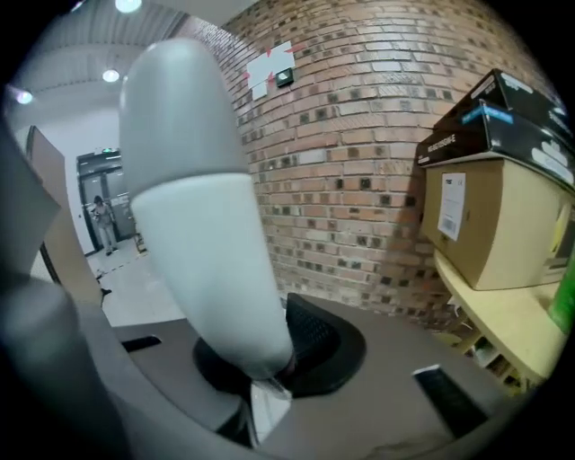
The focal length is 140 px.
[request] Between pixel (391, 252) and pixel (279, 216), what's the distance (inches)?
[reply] approximately 21.9 in
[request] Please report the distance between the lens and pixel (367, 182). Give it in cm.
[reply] approximately 45.2 cm
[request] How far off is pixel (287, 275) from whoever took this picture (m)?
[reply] approximately 0.838 m
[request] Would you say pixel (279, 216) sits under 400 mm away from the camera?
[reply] no
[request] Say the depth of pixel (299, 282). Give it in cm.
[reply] approximately 80.0 cm
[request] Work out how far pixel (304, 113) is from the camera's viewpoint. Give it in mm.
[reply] approximately 478 mm
